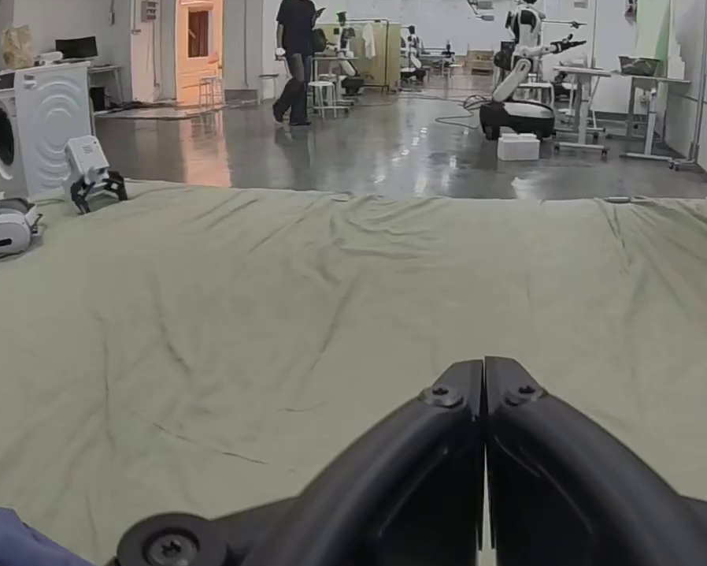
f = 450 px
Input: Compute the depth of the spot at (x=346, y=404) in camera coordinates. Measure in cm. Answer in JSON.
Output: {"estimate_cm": 46.9}
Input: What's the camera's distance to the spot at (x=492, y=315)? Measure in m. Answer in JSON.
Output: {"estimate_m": 0.585}
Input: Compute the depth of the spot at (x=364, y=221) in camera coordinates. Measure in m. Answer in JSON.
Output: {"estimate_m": 0.918}
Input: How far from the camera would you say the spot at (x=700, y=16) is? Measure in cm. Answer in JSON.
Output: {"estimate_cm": 219.2}
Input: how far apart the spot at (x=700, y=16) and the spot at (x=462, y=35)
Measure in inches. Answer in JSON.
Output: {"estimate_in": 176.4}
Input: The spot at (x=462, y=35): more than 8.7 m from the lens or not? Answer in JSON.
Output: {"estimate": false}
